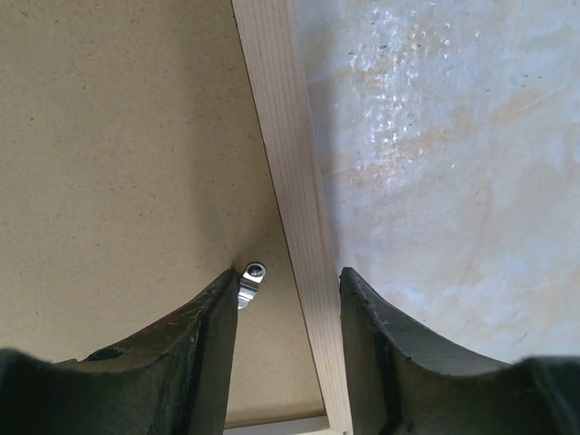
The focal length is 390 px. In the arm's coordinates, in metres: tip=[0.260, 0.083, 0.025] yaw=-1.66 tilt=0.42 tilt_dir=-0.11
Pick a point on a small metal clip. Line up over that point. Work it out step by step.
Small metal clip: pixel (254, 274)
Going straight down, the gripper lands at: (288, 258)
Offset right in the image ~ -0.014 m
Offset up in the image ~ -0.008 m
Image right, in the arm's axes = (cos(yaw), sin(yaw)) = (cos(-1.66), sin(-1.66)) = (-0.089, -0.996)
Image up, in the arm's axes = (-sin(yaw), cos(yaw)) = (0.996, -0.089)
Move = offset right * image right + offset up * image up = -0.014 * (-0.089, -0.996) + (-0.008) * (0.996, -0.089) = (-0.007, 0.015) m
Target = tip + move = (0.260, 0.083) + (-0.007, 0.015) = (0.253, 0.098) m
Distance to move = sqrt((-0.007)**2 + 0.015**2) = 0.017 m
Lined up to begin with (within 0.02 m)? 0.017 < 0.02, so yes
